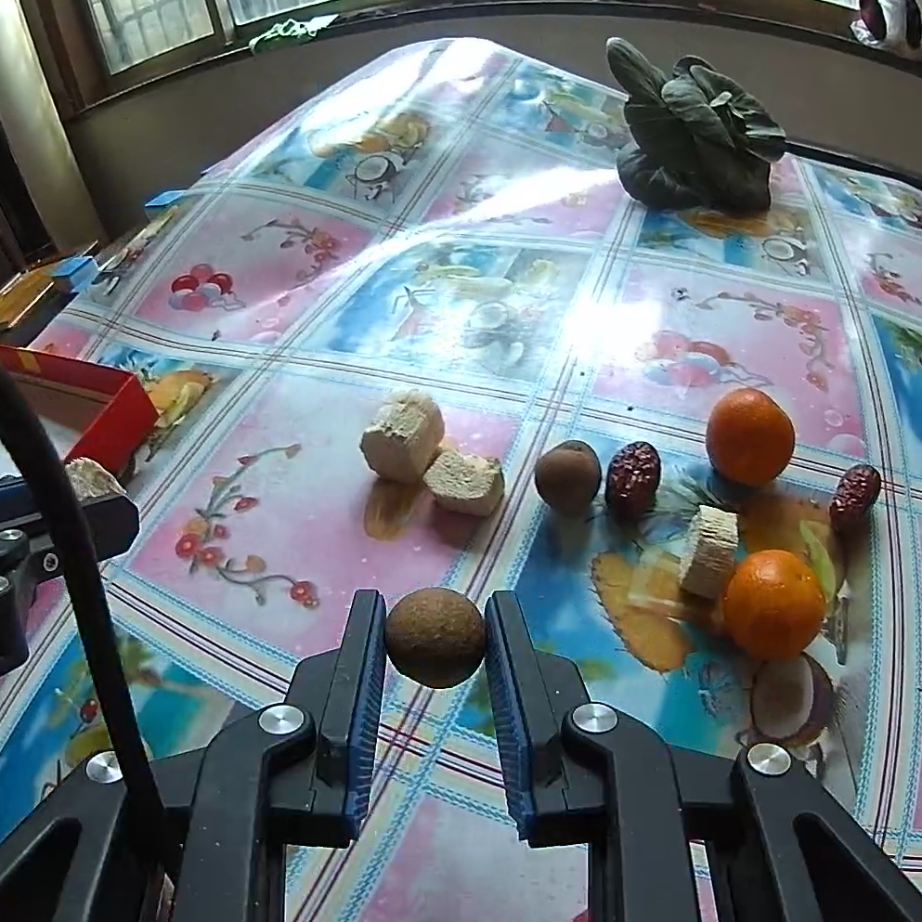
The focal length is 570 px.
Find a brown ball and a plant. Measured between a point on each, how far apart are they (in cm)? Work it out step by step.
Brown ball: at (432, 629), depth ≈ 11.2 cm
Plant: at (706, 147), depth ≈ 32.5 cm
Difference in the image plane ≈ 32.6 cm
Depth difference = 32.5 - 11.2 = 21.3 cm
Distance = √(difference in the image plane² + depth difference²) = √(32.6² + 21.3²) = 38.9 cm
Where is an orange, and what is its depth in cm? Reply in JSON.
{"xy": [772, 603], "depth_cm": 13.7}
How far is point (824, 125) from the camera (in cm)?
82.5
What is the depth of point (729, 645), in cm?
15.6
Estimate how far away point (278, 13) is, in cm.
120.6
